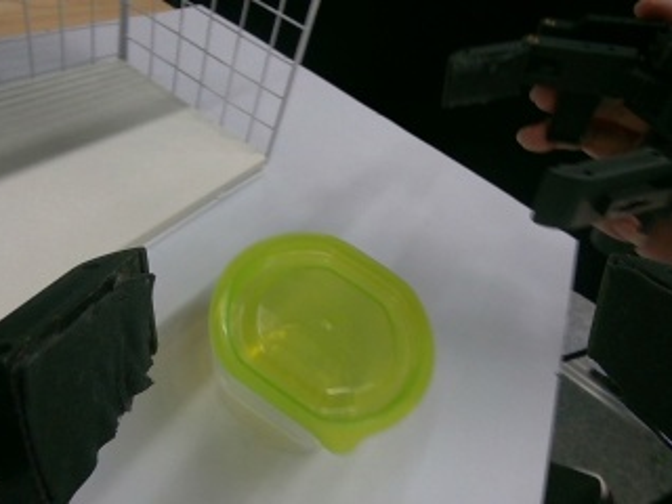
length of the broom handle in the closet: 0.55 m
**Answer this for the image: the spot at (x=492, y=385) closer to the camera than the spot at (x=351, y=393)?**
no

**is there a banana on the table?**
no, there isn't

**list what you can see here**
green-lidded tub, white table, wire rack, black gripper parts, someone's fingers

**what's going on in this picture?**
a small tub with a green lid sits on a white surface near a wire rack, with dark gripper jaws at the edges and a hand holding a black device at the upper right.

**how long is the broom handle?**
0.55 m

**Give me the depth of the container @ (x=322, y=337).**
20.5cm

